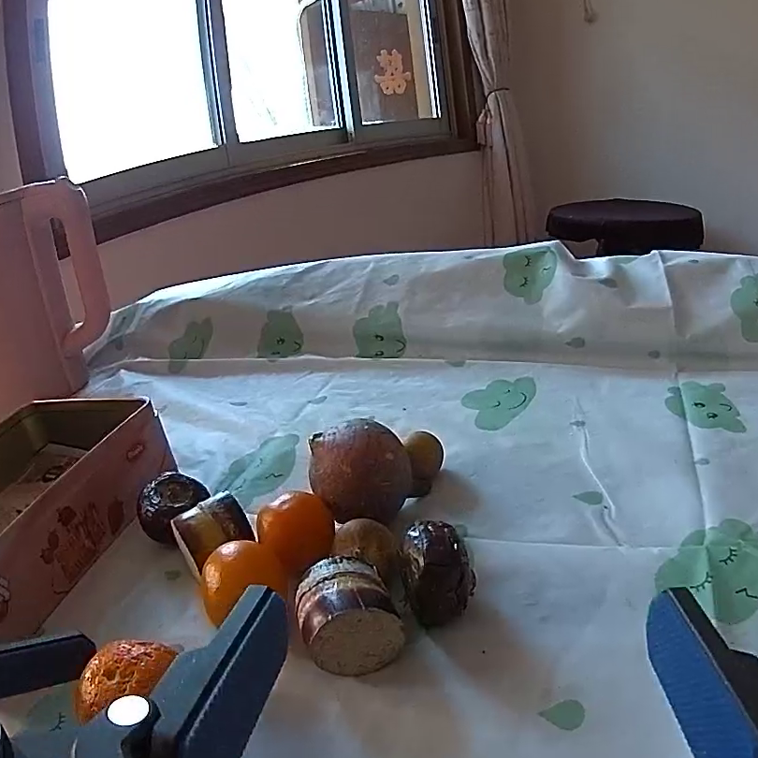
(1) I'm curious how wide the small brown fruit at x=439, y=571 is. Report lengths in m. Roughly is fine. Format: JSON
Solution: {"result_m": 0.02}
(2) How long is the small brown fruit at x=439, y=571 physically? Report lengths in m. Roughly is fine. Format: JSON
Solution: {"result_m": 0.04}
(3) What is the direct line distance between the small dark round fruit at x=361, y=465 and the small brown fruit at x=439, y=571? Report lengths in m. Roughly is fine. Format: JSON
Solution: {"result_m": 0.07}
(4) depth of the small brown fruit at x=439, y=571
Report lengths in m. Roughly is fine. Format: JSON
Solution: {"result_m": 0.19}
